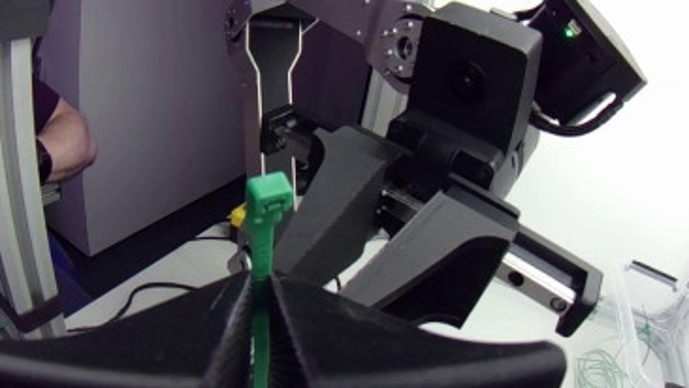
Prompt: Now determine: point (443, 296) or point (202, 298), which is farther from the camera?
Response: Point (443, 296) is the farther one.

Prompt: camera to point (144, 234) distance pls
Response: That's 1.774 m.

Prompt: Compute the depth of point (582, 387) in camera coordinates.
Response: I'd estimate 0.537 m.

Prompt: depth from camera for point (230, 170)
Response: Somewhere near 2.228 m.

